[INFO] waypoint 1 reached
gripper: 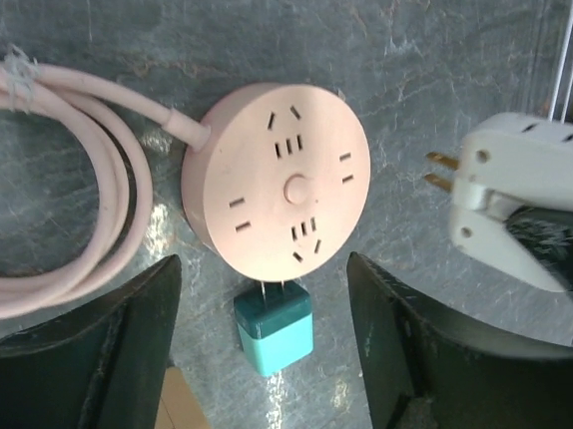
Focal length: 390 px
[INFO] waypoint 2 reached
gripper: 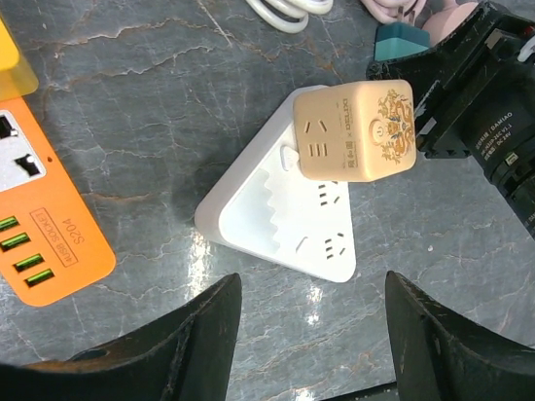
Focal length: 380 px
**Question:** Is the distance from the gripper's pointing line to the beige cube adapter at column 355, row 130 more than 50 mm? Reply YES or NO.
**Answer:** NO.

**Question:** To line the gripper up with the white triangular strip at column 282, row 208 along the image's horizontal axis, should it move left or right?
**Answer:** left

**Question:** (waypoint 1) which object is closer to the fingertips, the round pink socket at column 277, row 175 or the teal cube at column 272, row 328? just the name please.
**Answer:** round pink socket

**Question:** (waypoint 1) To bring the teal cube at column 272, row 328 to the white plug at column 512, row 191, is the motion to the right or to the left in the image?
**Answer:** right

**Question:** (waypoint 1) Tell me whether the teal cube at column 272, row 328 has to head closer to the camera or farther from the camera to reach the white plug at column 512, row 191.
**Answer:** closer

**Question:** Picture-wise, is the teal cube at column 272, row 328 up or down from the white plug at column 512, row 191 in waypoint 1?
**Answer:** down

